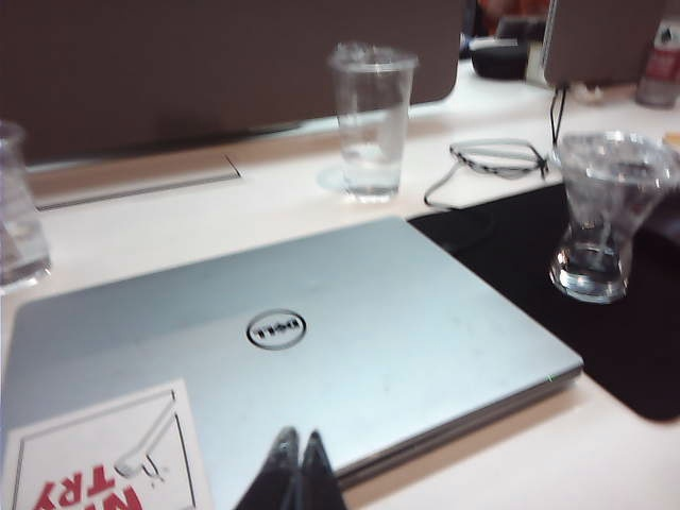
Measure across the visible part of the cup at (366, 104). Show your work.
True span: about 16.2 cm
Opposite edges: (352, 196), (375, 46)
Span in the image = sqrt((375 - 352)^2 + (196 - 46)^2) = 152 px
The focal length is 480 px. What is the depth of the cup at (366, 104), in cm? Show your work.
Distance from the camera = focal length * true span / span in the image = 480 * 16.2 / 152 = 51.2 cm
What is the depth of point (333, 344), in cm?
31.3
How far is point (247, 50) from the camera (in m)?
0.665
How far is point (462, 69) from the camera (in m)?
1.198
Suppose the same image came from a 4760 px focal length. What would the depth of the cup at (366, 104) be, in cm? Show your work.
Distance from the camera = focal length * true span / span in the image = 4760 * 16.2 / 152 = 507.3 cm
